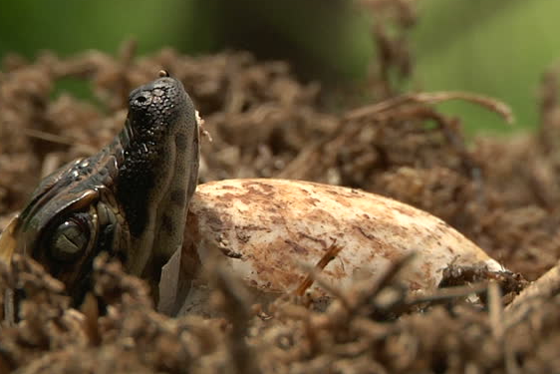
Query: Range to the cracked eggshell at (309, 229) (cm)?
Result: 16.0 centimeters.
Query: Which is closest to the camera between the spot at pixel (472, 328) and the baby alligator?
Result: The spot at pixel (472, 328).
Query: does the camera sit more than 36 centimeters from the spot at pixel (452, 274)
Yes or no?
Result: No.
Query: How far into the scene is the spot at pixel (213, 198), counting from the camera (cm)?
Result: 16.5 centimeters.
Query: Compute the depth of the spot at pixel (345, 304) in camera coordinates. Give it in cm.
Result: 13.4 centimeters.
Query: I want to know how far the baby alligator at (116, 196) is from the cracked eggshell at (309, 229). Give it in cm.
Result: 2.5 centimeters.
